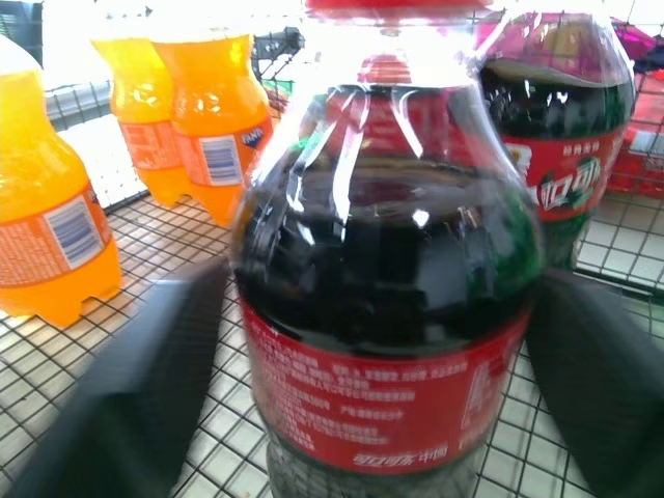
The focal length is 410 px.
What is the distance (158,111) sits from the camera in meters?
0.28

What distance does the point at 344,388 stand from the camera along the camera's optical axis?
0.07 meters

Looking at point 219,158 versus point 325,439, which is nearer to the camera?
point 325,439

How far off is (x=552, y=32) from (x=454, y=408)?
12.9 cm

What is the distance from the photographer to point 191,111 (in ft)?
0.81

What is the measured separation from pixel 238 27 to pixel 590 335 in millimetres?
239

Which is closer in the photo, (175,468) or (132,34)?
(175,468)

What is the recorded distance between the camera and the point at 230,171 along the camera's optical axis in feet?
0.86

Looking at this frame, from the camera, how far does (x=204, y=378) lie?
74mm

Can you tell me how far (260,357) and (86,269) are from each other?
190 mm

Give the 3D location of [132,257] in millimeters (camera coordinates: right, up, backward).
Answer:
(-133, -7, -276)

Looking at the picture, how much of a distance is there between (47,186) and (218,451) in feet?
0.49

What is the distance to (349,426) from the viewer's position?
0.232 ft

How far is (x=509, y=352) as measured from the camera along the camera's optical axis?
2.87 inches

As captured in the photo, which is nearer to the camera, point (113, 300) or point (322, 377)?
point (322, 377)

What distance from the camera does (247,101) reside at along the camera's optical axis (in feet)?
0.83

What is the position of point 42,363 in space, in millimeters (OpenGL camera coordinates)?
(-149, -60, -210)

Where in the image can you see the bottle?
(384, 311)
